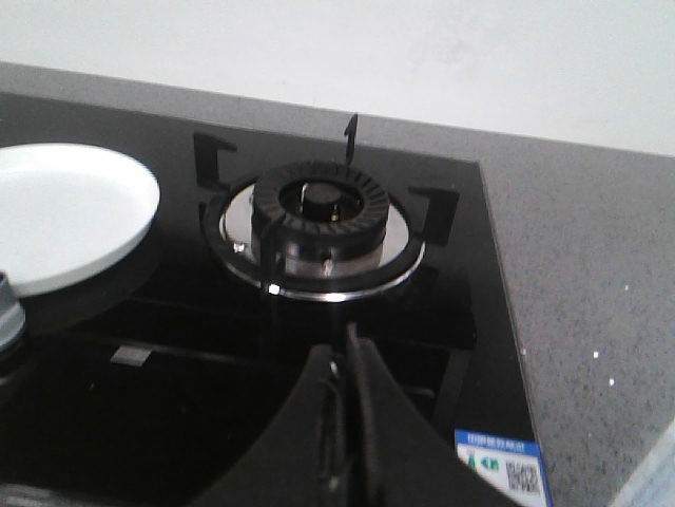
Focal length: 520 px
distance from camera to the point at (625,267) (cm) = 44.7
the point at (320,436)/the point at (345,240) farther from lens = point at (345,240)
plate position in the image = (63,211)
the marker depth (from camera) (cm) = Marker not visible.
